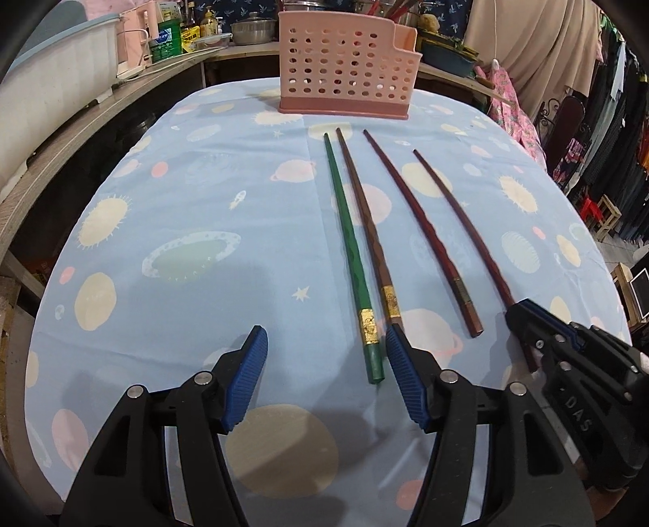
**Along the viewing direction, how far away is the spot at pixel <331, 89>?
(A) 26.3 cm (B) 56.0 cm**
(A) 26.3 cm

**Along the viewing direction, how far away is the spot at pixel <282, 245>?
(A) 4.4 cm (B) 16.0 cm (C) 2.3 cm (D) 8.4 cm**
(B) 16.0 cm

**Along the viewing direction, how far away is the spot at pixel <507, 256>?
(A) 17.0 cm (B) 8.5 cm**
(A) 17.0 cm

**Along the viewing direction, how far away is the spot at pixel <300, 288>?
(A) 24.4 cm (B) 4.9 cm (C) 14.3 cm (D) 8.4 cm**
(C) 14.3 cm

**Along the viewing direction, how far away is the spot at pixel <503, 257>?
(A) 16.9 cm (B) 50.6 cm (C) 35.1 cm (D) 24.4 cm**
(A) 16.9 cm

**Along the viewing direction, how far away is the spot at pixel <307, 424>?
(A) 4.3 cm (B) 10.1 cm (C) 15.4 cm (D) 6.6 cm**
(B) 10.1 cm

